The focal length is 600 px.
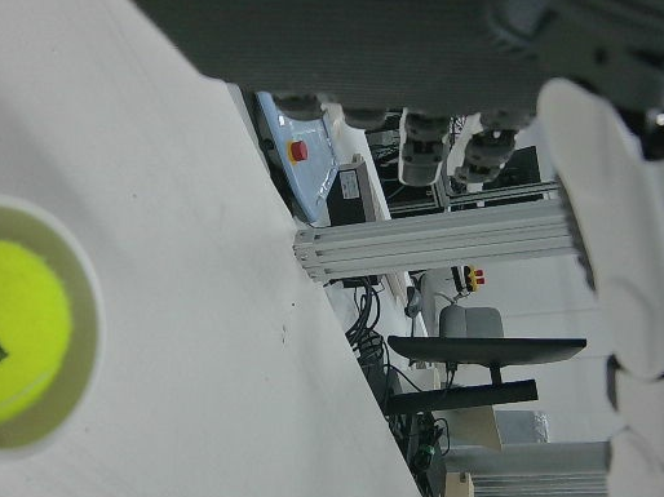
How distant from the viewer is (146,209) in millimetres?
456

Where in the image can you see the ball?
(1, 336)

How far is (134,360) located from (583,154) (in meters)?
0.395

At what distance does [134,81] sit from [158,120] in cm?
3.4

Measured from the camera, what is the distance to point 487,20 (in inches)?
3.05

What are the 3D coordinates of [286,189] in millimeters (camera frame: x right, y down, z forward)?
(-67, -87, 883)

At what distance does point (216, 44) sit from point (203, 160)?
46.8 centimetres

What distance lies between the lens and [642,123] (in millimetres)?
72

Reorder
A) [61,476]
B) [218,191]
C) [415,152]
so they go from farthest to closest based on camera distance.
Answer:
[218,191] > [61,476] > [415,152]

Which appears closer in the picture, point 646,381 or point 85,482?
point 646,381

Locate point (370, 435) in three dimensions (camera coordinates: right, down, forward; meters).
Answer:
(0.061, 0.299, 0.949)

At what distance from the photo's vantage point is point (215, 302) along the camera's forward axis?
53.5 cm

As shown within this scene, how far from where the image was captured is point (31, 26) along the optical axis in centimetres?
37.0

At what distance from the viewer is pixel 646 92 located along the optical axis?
0.227 feet

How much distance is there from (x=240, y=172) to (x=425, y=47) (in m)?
0.541

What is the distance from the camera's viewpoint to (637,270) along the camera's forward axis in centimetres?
7.9

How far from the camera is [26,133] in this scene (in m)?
0.356

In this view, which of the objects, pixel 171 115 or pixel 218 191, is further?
pixel 218 191
